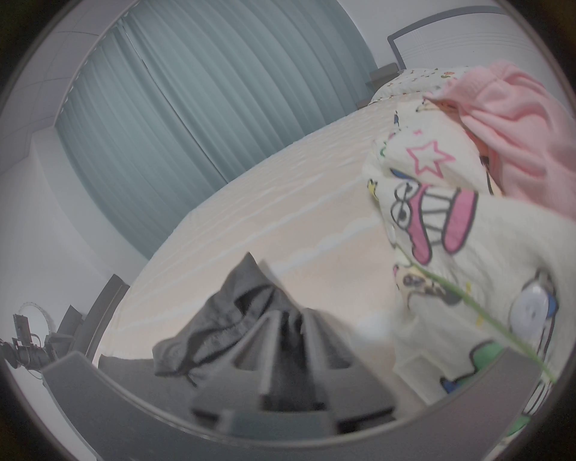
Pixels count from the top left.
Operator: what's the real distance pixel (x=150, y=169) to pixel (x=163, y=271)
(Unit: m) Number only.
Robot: 1.439
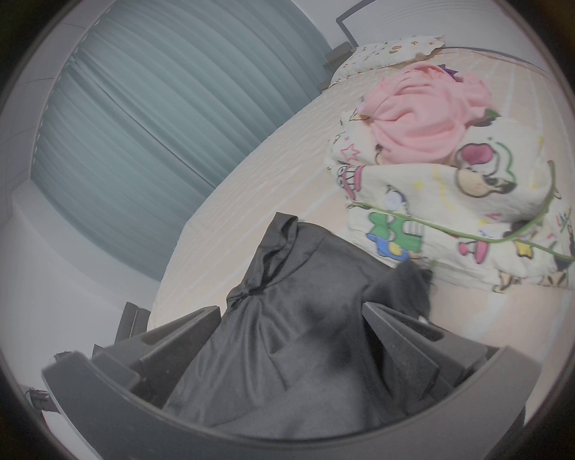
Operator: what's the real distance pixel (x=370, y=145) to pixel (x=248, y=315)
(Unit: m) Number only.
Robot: 0.241
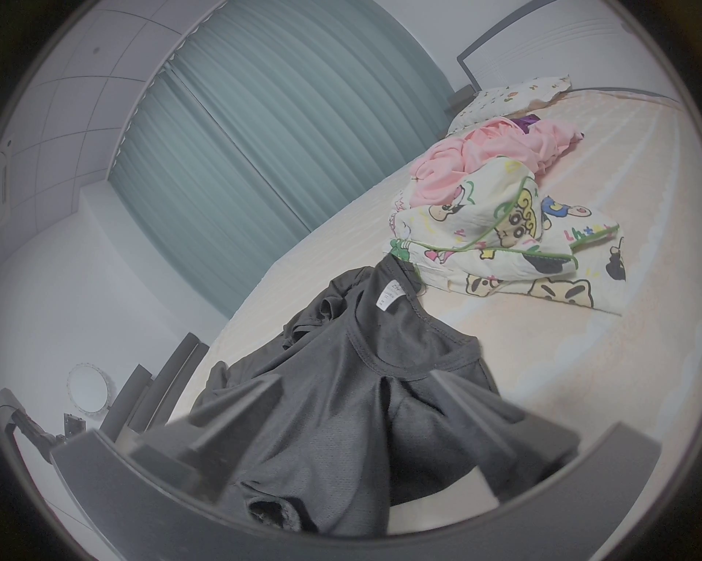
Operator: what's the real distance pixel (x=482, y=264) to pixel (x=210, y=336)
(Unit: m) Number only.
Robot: 2.581
